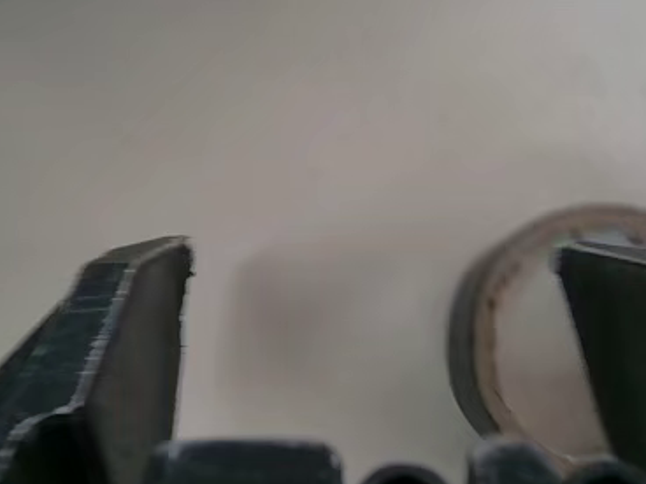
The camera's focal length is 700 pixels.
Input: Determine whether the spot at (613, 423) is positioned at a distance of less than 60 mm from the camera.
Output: no
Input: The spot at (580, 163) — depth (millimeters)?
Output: 140 mm
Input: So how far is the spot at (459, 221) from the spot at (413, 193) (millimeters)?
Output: 11 mm
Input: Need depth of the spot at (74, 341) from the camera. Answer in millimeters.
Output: 68 mm
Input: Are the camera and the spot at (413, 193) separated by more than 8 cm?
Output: yes
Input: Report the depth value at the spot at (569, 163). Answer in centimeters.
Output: 14.0 cm
